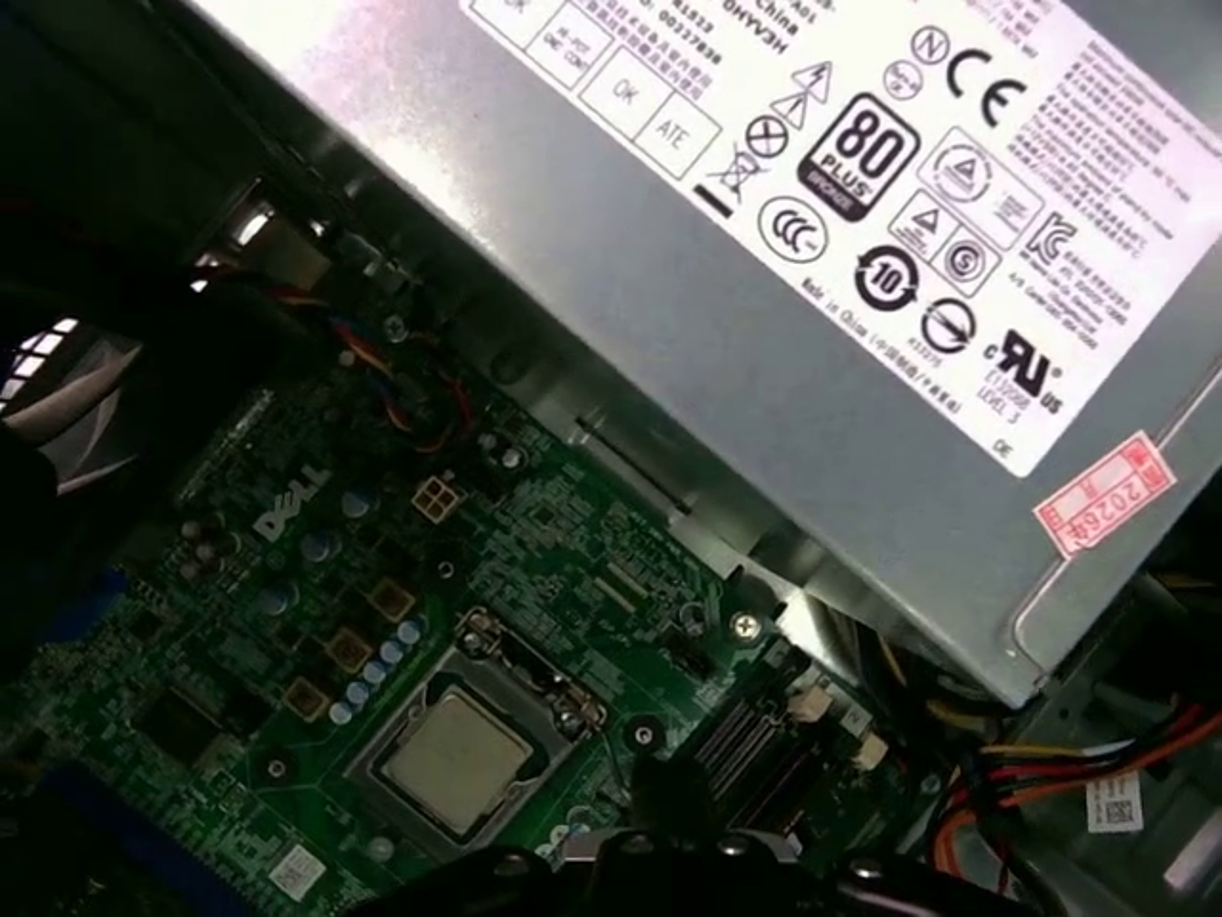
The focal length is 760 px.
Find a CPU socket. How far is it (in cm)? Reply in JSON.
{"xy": [493, 717], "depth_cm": 21.5}
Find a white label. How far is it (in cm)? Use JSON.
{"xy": [961, 172], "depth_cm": 8.0}
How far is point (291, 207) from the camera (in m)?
0.197
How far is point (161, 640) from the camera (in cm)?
21.6
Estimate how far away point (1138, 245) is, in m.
0.081
